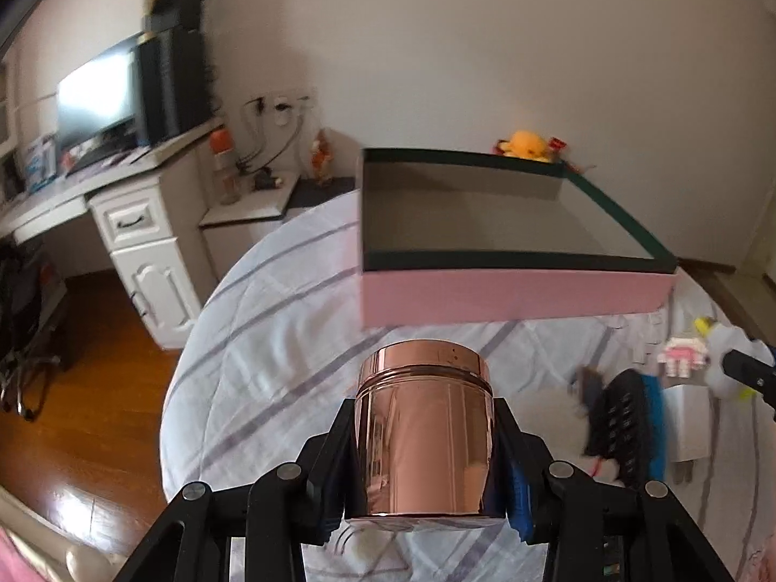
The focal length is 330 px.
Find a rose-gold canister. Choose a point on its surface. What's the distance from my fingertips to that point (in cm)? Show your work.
Where the fingertips would meet: at (420, 408), depth ~ 13.1 cm
Rose-gold canister: at (424, 394), depth ~ 9.0 cm
Forward = object depth - fingertip depth = 9.0 - 13.1 = -4.1 cm
Right of the fingertips ~ 0.1 cm
Down from the fingertips ~ -1.5 cm
Distance = sqrt(forward**2 + right**2 + down**2) = sqrt((-4.1)**2 + 0.1**2 + (-1.5)**2) = 4.4 cm
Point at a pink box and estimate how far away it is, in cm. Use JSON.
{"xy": [463, 235], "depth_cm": 30.9}
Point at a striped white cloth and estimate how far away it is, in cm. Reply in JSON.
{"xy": [274, 352], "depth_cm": 19.3}
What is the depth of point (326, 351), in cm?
20.1
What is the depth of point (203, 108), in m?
0.801
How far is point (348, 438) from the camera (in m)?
0.093
